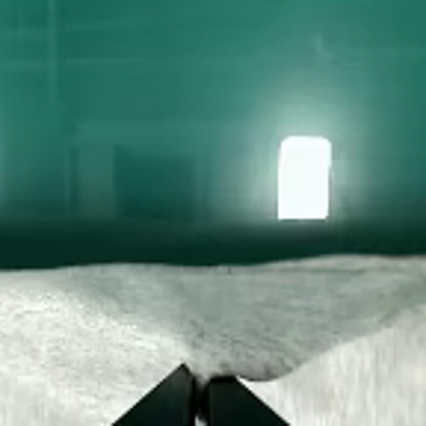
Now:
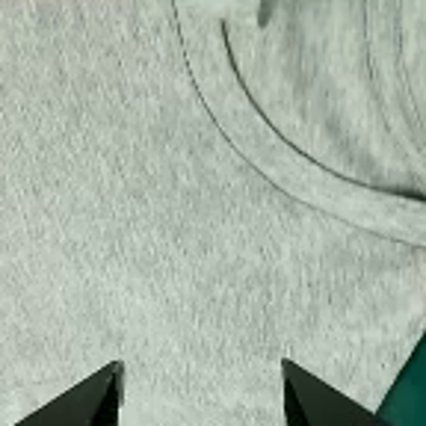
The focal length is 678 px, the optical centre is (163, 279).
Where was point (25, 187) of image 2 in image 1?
out of view
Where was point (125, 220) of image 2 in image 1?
out of view
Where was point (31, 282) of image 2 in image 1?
out of view
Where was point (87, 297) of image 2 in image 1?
out of view
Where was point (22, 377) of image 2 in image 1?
out of view
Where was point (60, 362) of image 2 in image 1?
out of view
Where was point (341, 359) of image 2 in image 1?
out of view
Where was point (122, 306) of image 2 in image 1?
out of view
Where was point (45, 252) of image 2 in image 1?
out of view
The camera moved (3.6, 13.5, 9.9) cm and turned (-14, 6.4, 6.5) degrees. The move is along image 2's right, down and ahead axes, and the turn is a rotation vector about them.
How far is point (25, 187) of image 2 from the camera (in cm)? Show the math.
Match in image 1: out of view, so can't triangulate
Depth by eye ~ 29.3 cm
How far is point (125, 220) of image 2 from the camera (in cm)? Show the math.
Match in image 1: out of view, so can't triangulate
Depth by eye ~ 28.2 cm
